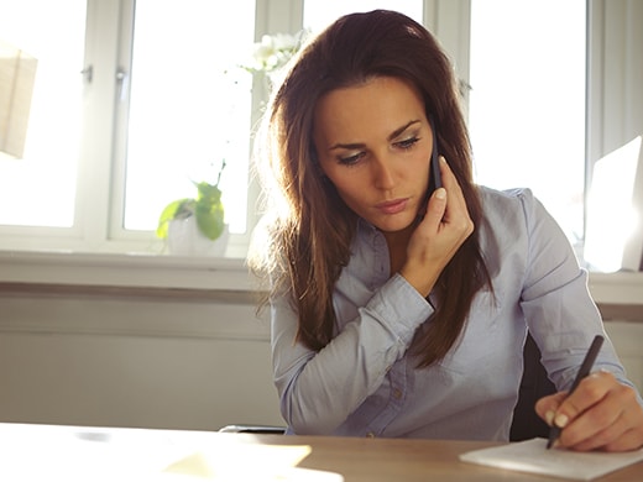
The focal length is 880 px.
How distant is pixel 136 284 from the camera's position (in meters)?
2.03

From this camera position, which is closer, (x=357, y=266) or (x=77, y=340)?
(x=357, y=266)

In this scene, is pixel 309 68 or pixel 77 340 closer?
pixel 309 68

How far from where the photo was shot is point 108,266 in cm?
203

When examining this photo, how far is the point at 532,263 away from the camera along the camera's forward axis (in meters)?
1.39

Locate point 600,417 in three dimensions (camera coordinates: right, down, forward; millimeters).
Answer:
(275, 174, 866)

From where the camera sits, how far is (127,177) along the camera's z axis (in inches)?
97.0

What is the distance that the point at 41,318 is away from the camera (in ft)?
7.43

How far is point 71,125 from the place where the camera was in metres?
2.46

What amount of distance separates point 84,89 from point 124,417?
0.91 meters

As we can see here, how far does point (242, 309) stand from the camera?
2223 millimetres

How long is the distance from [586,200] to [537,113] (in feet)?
0.94

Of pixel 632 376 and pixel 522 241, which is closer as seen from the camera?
pixel 522 241

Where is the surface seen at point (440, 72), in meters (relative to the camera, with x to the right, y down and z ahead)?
(0.18, -0.26, 1.34)

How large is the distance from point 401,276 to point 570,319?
0.27 metres

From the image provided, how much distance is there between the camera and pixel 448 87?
1360mm

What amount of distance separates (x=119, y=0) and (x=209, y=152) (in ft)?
1.63

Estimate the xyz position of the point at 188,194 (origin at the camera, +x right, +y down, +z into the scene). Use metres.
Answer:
(-0.37, -0.13, 2.46)

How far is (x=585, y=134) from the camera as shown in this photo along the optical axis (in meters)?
2.50

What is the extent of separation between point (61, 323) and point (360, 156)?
123 cm

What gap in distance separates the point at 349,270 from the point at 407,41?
371 mm
